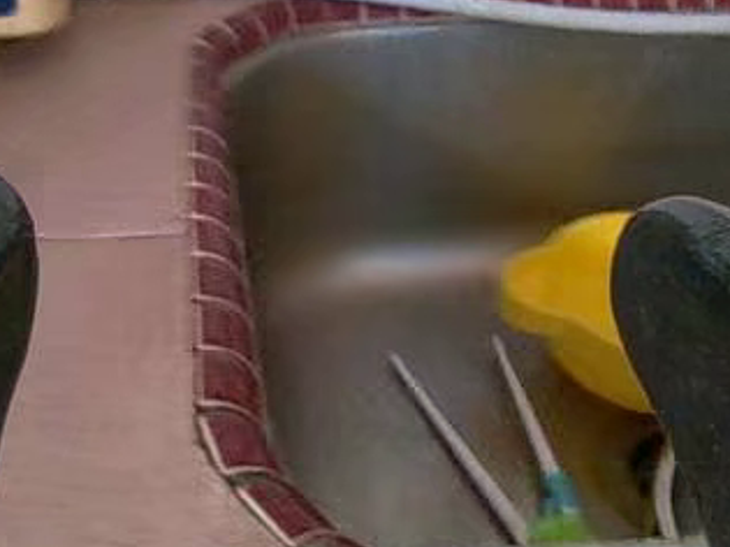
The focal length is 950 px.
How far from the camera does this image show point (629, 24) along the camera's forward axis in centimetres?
45.1

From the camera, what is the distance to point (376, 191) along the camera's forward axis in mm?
481

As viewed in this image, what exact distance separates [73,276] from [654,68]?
1.066 ft

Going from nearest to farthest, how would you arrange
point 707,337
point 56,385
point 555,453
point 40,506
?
point 707,337 < point 40,506 < point 56,385 < point 555,453

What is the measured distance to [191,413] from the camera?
21.7cm

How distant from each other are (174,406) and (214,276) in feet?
0.175

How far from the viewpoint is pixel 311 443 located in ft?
1.359

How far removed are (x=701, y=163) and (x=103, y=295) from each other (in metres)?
0.363

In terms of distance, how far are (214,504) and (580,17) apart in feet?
1.088

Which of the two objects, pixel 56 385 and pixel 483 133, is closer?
pixel 56 385

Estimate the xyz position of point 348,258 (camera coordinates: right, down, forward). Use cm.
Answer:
(-0.9, -0.8, 48.7)

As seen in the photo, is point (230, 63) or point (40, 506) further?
point (230, 63)

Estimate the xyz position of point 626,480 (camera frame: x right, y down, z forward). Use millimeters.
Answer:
(110, 87, 418)

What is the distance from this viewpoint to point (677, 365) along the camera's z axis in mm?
95

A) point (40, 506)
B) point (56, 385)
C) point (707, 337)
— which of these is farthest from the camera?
point (56, 385)

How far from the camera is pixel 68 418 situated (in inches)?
8.40

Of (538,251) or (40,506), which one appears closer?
(40,506)

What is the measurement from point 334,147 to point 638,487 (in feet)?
0.668

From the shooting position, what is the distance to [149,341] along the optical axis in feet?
0.779

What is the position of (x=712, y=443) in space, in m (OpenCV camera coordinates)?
(0.031, 0.015, 0.090)

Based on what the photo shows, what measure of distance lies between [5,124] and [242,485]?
18.8 cm

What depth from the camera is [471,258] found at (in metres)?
0.510

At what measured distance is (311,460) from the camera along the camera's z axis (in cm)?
40.8
